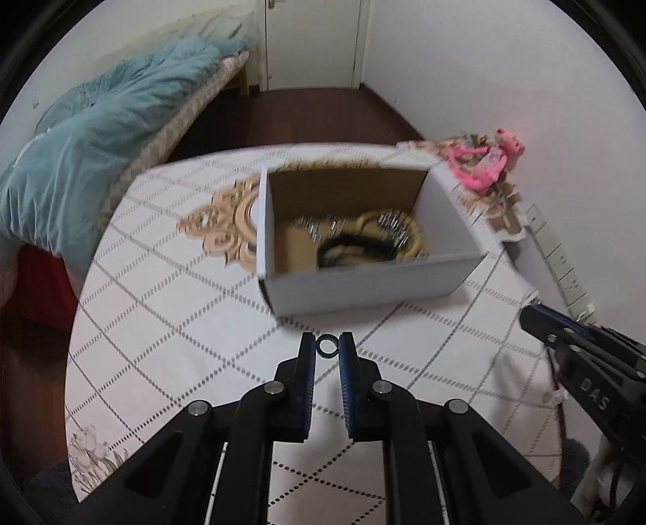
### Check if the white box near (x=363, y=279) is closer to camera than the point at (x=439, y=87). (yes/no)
yes

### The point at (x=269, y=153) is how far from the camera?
around 35.7 centimeters

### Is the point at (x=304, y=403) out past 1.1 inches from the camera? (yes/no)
yes

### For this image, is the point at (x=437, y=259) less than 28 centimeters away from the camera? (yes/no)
yes

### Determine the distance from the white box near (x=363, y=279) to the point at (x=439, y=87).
around 133.7 centimeters

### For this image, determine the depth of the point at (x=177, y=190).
around 30.6 centimeters

